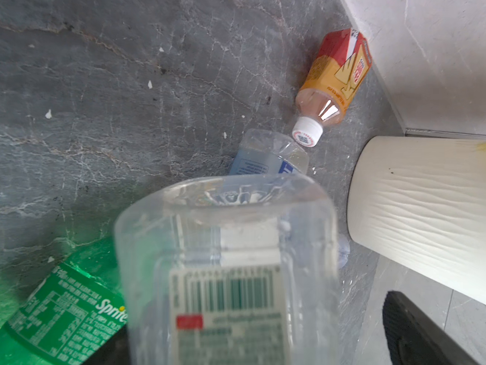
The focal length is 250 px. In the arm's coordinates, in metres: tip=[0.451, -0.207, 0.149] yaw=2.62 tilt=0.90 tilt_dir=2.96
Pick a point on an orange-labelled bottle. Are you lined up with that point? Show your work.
Orange-labelled bottle: at (342, 63)
Spot straight below the gripper: (135, 217)
Offset right in the picture ≈ 0.197 m
Offset up in the picture ≈ 0.118 m
Picture right, in the arm's axes = (cos(yaw), sin(yaw)) = (cos(2.62), sin(2.62)) = (-0.867, 0.498)
Picture up, in the arm's axes = (-sin(yaw), cos(yaw)) = (-0.498, -0.867)
Move = offset right × picture right + offset up × picture up = 0.197 × (-0.867, 0.498) + 0.118 × (-0.498, -0.867) = (-0.230, -0.004) m
Goal = tip + move = (0.451, -0.207) + (-0.230, -0.004) = (0.221, -0.211) m
Length of the move = √((-0.230)² + (-0.004)²) = 0.230 m
Lined up (within 0.02 m)? 0.230 ≥ 0.02, so no
